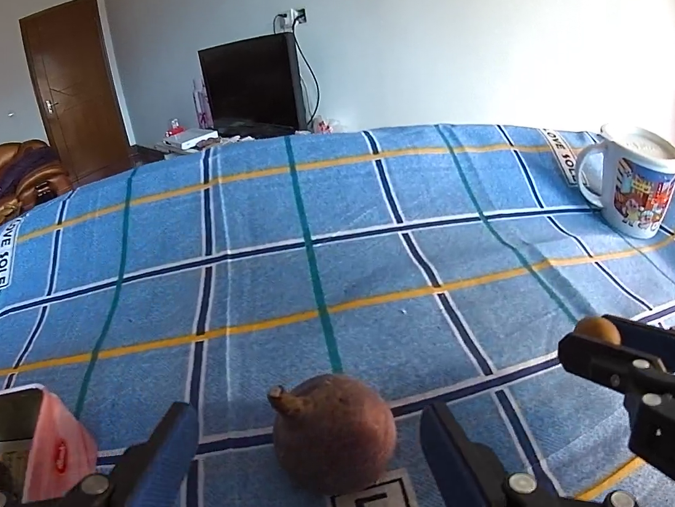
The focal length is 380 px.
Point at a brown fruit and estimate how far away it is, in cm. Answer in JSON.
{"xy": [333, 427], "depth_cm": 12.7}
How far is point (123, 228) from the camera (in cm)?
29.9
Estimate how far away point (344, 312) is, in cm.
23.1
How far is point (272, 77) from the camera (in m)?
1.362
